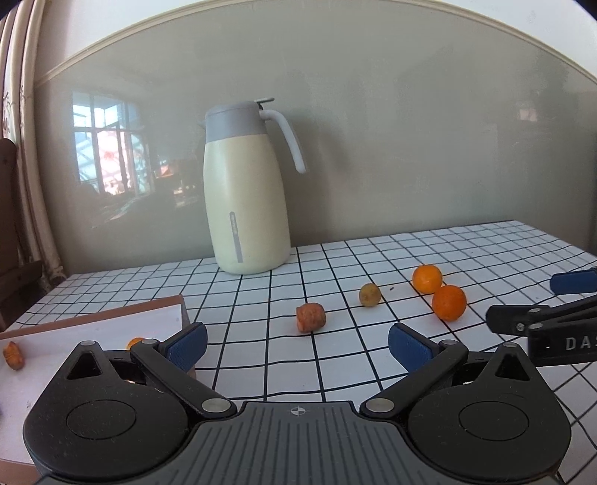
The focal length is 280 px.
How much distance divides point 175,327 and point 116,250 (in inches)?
15.76

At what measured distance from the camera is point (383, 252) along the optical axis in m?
0.46

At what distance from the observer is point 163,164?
0.51m

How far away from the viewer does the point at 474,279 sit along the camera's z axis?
0.34m

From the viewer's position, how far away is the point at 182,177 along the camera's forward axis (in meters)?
0.52

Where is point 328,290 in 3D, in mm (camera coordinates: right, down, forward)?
(40, 42, 370)

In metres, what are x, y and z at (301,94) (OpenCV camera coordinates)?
(0.005, -0.317, 0.477)

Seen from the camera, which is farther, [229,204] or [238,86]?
[238,86]

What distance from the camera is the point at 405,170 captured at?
53.6 cm

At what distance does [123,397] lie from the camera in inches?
2.19

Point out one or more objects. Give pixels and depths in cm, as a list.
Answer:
- small yellow-brown fruit [370,294]: 30.7 cm
- shallow brown-rimmed white tray [112,325]: 26.5 cm
- reddish-brown fruit [310,317]: 27.6 cm

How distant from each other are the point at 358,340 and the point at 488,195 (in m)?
0.56

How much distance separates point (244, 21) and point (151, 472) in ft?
2.13

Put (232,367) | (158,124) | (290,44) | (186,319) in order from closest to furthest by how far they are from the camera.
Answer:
(232,367) → (186,319) → (290,44) → (158,124)

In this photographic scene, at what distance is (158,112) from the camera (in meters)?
0.47

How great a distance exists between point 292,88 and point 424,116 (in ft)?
0.93

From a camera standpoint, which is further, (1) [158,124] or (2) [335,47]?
(1) [158,124]

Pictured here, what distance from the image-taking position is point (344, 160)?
0.52m
